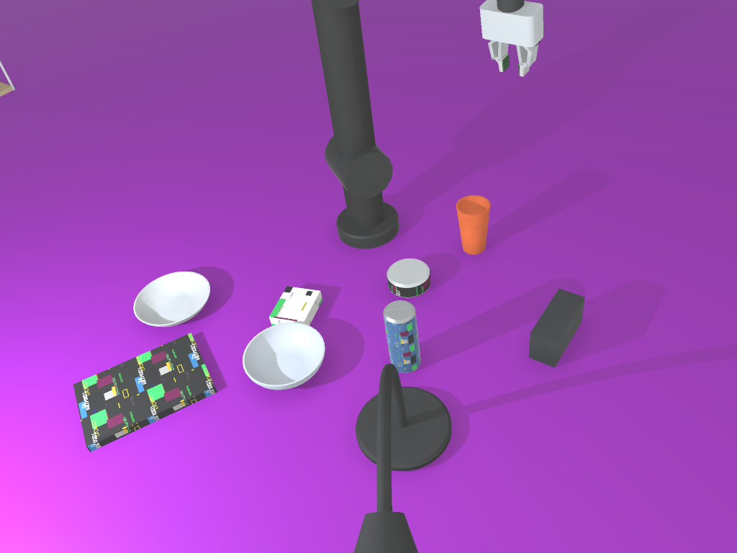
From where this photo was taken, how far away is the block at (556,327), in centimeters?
approximately 107 cm
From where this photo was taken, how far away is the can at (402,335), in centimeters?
approximately 105 cm
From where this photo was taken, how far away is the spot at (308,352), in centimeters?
approximately 118 cm
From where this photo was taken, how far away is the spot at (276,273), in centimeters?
approximately 136 cm
